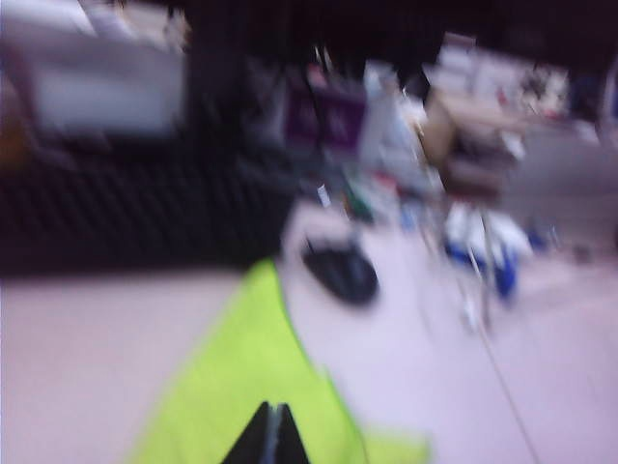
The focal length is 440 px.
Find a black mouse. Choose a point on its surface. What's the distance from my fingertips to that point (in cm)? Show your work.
Where the fingertips would meet: at (274, 409), depth ≈ 9.5 cm
Black mouse: at (344, 271), depth ≈ 46.0 cm
Forward = object depth - fingertip depth = 46.0 - 9.5 = 36.5 cm
Right of the fingertips ≈ 3.8 cm
Down from the fingertips ≈ 0.2 cm
Distance = sqrt(forward^2 + right^2 + down^2) = sqrt(36.5^2 + 3.8^2 + 0.2^2) = 36.7 cm
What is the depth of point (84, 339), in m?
0.360
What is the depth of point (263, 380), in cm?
34.6
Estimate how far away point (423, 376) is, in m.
0.400
